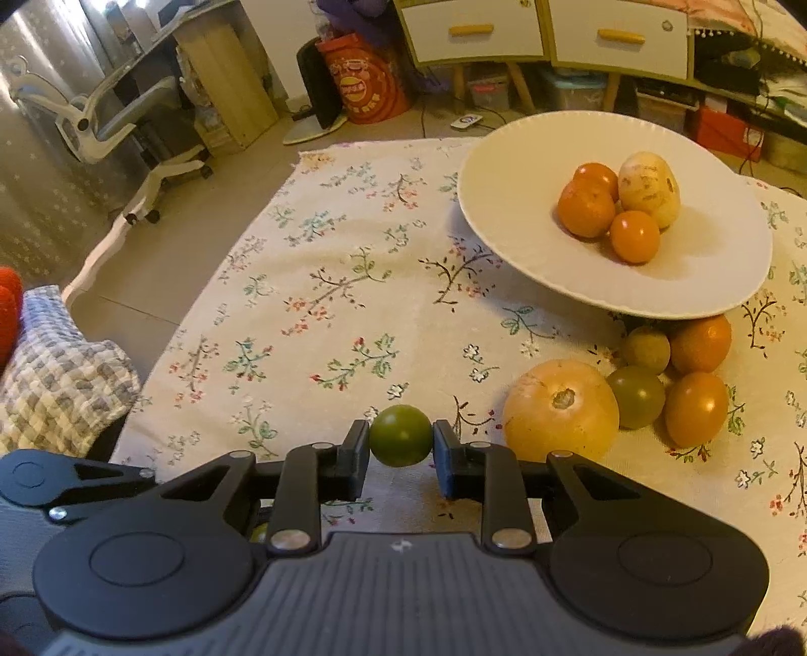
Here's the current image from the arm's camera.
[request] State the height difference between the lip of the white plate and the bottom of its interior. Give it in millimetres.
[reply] 31
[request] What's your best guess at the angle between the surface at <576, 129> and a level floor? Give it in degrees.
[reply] 32
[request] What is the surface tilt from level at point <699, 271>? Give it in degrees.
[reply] 29
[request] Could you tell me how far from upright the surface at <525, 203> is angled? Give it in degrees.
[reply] 64
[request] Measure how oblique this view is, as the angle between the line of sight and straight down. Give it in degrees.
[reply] 37
